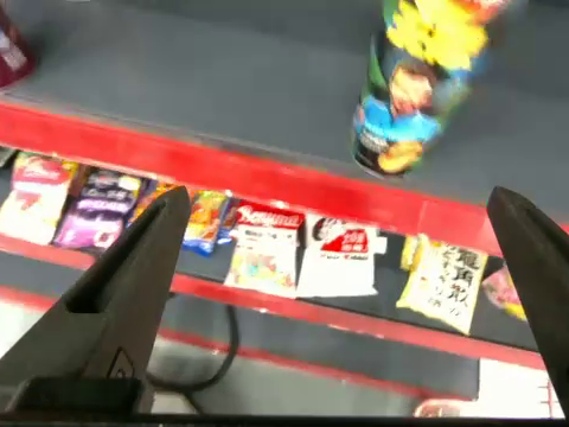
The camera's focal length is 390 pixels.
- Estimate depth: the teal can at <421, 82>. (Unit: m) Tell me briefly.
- From where the picture was taken, the teal can at <421, 82> is about 0.233 m away.
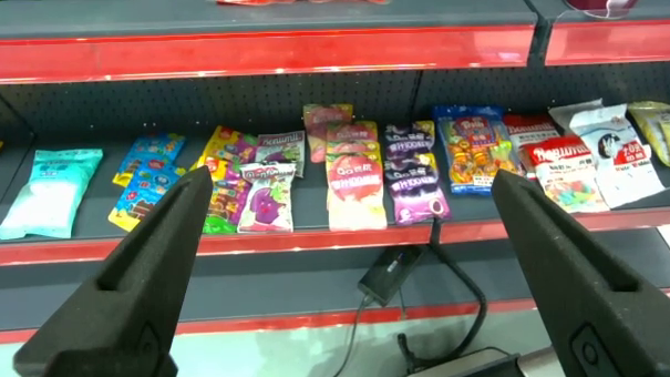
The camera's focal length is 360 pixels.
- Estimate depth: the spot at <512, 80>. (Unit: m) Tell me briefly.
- From where the picture was taken, the spot at <512, 80> is about 0.813 m away.
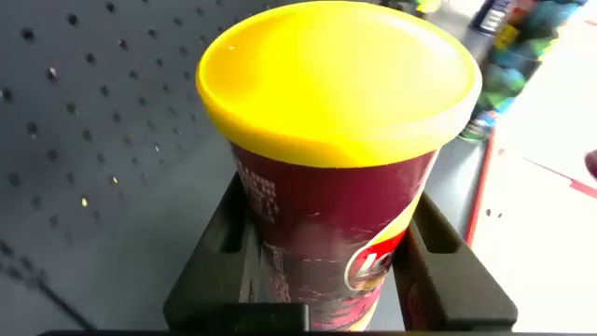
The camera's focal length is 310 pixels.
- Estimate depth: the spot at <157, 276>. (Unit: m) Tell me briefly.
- From where the picture was taken, the spot at <157, 276> is about 0.256 m away.
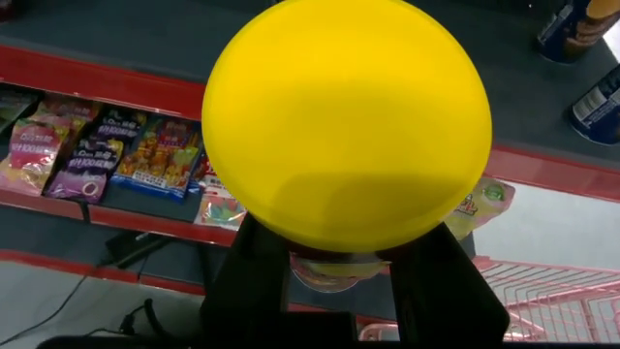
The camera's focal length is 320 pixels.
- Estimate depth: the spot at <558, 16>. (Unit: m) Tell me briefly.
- From where the picture was taken, the spot at <558, 16> is about 0.444 m away.
